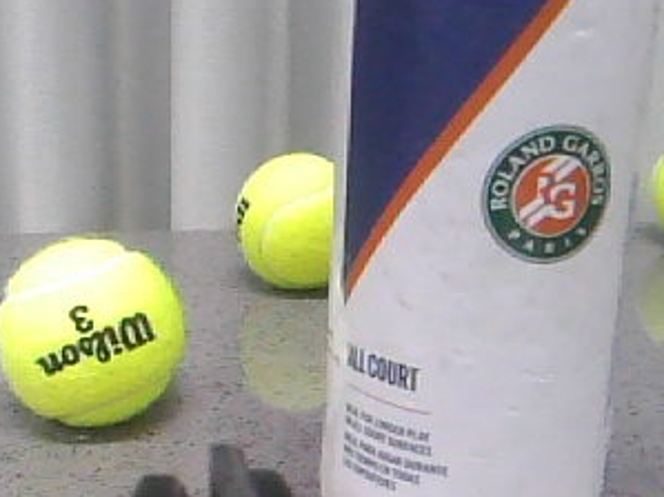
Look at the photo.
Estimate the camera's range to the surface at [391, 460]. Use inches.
The camera is 10.5in from the surface at [391, 460].
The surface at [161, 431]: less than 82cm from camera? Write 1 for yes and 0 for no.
1
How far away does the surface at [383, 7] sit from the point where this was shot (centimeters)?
About 24.4cm from the camera.
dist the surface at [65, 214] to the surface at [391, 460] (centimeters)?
43.7cm or so.
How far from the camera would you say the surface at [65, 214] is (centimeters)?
It's roughly 65.8cm from the lens.
